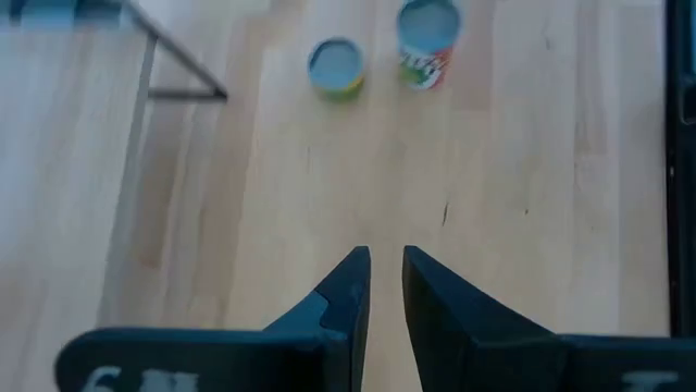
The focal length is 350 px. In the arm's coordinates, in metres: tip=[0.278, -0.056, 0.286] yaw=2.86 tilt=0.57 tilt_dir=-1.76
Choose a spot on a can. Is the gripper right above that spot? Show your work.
Can: pixel (429, 21)
Where the gripper would land: (376, 275)
Gap right in the picture ~ 0.055 m
Gap up in the picture ~ 0.246 m
Picture right, in the arm's axes = (cos(yaw), sin(yaw)) = (cos(2.86), sin(2.86)) = (-0.961, 0.278)
Picture up, in the arm's axes = (-sin(yaw), cos(yaw)) = (-0.278, -0.961)
Move = gap right * picture right + gap up * picture up = 0.055 * (-0.961, 0.278) + 0.246 * (-0.278, -0.961) = (-0.121, -0.221) m
Target = tip + move = (0.278, -0.056) + (-0.121, -0.221) = (0.157, -0.277) m
Length of the move = sqrt((-0.121)**2 + (-0.221)**2) = 0.252 m
Lined up (within 0.02 m)? 0.252 >= 0.02, so no
